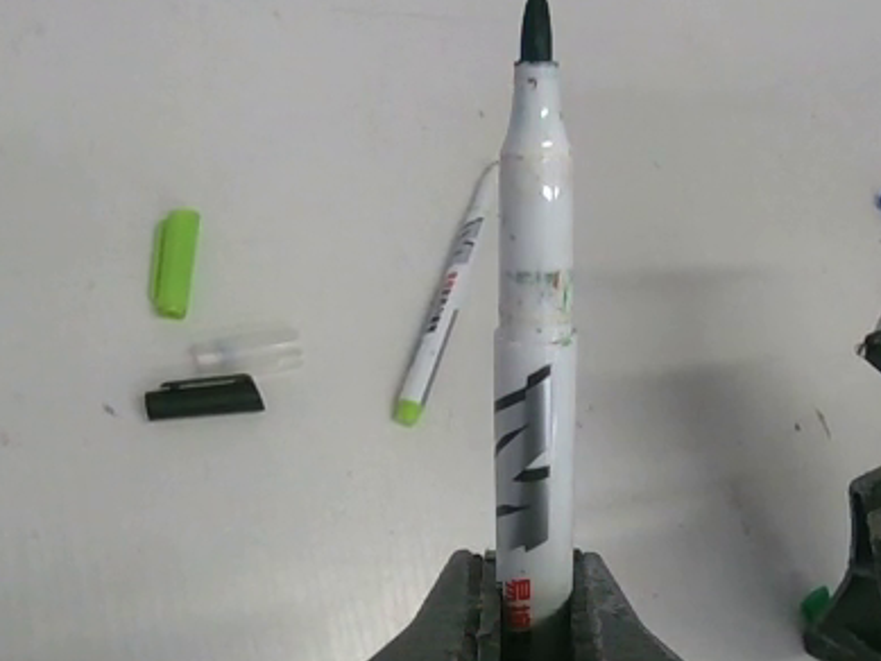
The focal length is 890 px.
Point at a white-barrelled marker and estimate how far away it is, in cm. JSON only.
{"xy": [535, 170], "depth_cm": 9.4}
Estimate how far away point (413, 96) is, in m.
0.395
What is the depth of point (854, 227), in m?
0.476
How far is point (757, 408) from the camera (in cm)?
42.9
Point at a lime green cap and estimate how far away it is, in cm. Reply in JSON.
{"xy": [173, 261], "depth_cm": 33.4}
